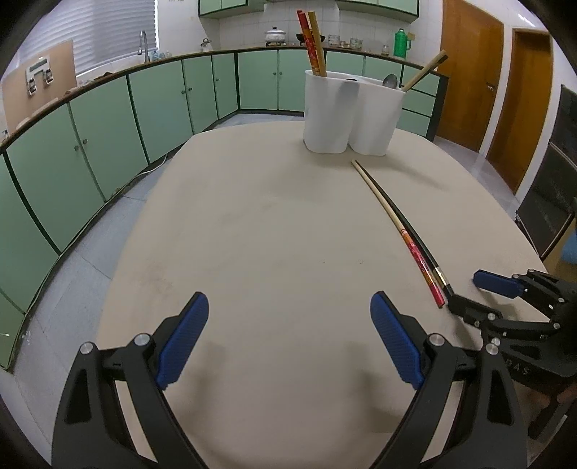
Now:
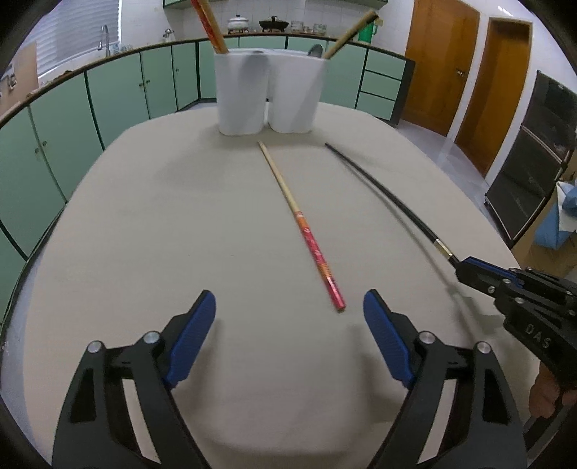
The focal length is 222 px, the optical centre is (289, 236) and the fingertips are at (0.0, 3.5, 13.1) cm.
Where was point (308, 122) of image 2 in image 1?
[385, 146]
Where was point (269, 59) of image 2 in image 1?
[360, 86]
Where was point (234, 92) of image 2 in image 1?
[328, 114]
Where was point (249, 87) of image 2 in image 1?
[343, 110]
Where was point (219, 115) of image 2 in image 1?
[305, 133]
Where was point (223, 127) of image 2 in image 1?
[311, 145]
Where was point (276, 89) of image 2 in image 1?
[361, 114]
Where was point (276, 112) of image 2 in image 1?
[358, 134]
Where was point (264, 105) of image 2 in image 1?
[350, 128]
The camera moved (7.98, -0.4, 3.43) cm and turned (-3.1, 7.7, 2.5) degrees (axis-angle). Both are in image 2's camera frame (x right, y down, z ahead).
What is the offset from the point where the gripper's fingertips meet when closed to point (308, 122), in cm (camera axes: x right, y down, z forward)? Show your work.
Same point in image 1: (385, 146)
Lens distortion: too large to triangulate
Depth by eye ≈ 29.9 cm
Right of the camera ≈ 2.9 cm
Down from the camera ≈ -17.1 cm
Offset = (right, down, depth) − fingertips = (2.9, -17.1, 29.9) − (0.0, 3.5, 13.1) = (2.9, -20.6, 16.8) cm
Between the fingers? no
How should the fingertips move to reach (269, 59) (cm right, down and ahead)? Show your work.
Same point in image 1: (360, 86)
Lens distortion: too large to triangulate
Depth by eye ≈ 20.4 cm
Right of the camera ≈ -2.4 cm
Down from the camera ≈ -21.4 cm
Offset = (right, down, depth) − fingertips = (-2.4, -21.4, 20.4) − (0.0, 3.5, 13.1) = (-2.4, -24.9, 7.3) cm
Between the fingers? no
